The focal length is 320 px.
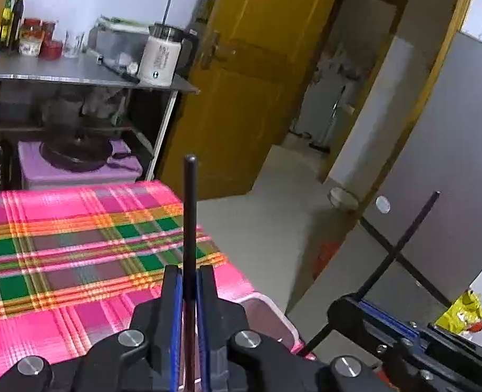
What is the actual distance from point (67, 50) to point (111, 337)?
148.3cm

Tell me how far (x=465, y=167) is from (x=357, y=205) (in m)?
2.009

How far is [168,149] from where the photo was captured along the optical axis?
5.152ft

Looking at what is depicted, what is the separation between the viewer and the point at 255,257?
5.842 ft

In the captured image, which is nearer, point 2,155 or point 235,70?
point 2,155

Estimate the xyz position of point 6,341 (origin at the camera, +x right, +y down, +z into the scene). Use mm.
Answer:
(-248, 163, 258)

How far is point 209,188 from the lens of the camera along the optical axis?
199.4cm

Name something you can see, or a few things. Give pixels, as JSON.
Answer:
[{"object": "black chopstick", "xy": [191, 223]}]

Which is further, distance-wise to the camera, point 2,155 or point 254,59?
point 254,59

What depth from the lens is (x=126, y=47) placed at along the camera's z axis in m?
1.237

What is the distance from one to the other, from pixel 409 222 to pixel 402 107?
1.938 metres

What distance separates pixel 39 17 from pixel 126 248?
1255 mm

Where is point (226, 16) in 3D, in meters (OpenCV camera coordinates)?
(-0.042, -0.808, 1.306)

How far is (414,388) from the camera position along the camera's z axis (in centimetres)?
10.3

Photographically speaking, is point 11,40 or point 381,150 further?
point 381,150

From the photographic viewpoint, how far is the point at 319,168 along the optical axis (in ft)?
11.524

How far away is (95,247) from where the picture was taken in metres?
0.442

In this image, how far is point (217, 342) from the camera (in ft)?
0.262
